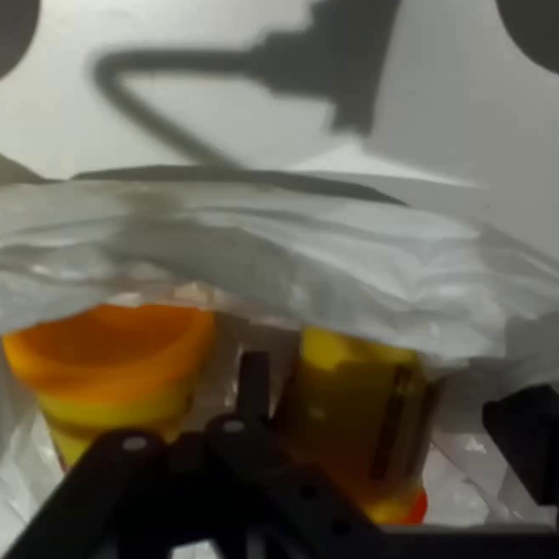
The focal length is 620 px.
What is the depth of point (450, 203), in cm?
16.5
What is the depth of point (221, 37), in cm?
15.0
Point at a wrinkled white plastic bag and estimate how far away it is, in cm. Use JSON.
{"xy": [377, 267], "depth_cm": 15.4}
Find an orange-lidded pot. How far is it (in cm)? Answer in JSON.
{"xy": [107, 363], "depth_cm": 15.1}
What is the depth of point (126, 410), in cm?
15.2
